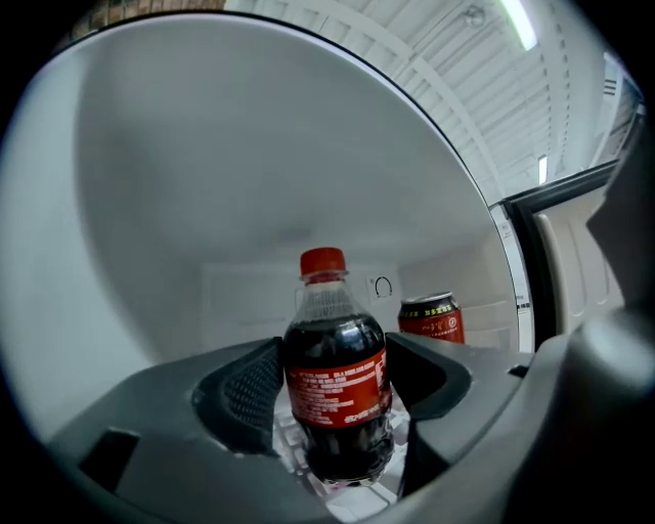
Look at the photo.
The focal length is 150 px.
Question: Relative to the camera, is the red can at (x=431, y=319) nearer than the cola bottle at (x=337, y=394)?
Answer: no

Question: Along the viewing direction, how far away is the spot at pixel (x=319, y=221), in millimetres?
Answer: Maybe 112mm.

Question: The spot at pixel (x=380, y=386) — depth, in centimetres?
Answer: 7cm.

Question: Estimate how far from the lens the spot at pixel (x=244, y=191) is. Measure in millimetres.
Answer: It's 70mm away.

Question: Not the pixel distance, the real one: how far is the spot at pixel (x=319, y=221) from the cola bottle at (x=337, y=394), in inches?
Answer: About 4in apart.

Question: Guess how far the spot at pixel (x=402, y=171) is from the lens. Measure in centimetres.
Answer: Roughly 7cm.

